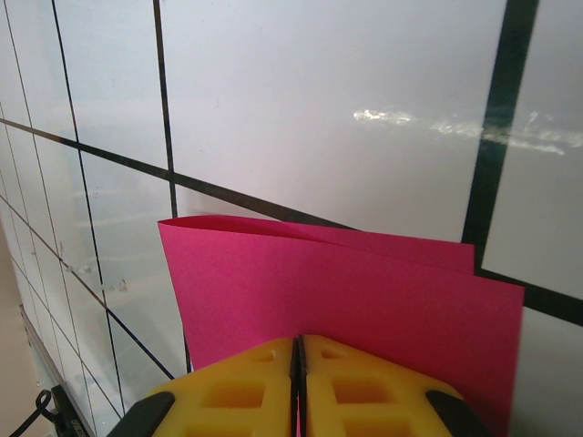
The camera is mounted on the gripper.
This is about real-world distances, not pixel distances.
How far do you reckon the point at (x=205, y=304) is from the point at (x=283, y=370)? That's roughly 0.048 meters.
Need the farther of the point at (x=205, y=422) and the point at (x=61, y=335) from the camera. The point at (x=61, y=335) lies farther out.
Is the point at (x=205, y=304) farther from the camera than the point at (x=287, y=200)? yep
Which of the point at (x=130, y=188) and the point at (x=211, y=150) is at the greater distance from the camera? The point at (x=130, y=188) is deeper.
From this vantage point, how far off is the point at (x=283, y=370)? 0.071 meters, roughly.
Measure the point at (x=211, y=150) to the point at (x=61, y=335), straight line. My estimate is 0.368 meters.
